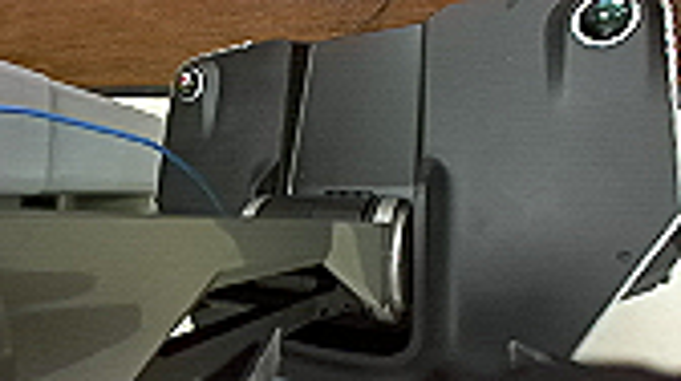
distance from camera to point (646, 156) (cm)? 34.3 cm
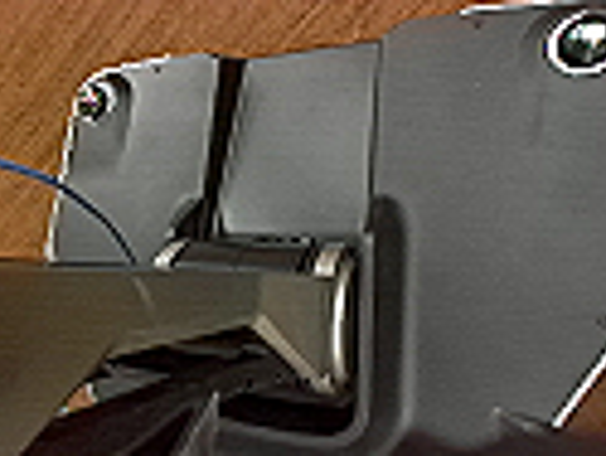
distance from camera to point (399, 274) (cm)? 39.5 cm
